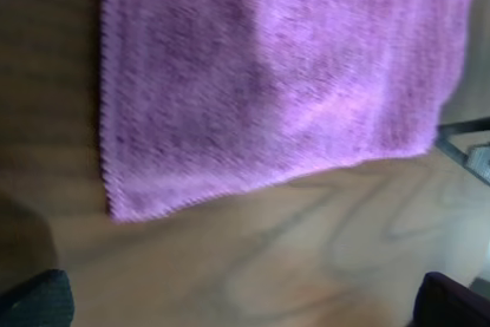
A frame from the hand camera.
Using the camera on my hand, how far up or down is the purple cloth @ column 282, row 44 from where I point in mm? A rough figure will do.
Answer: 45 mm up.
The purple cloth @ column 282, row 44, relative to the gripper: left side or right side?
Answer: Right.
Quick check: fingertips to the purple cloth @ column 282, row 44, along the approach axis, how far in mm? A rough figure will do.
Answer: 82 mm.
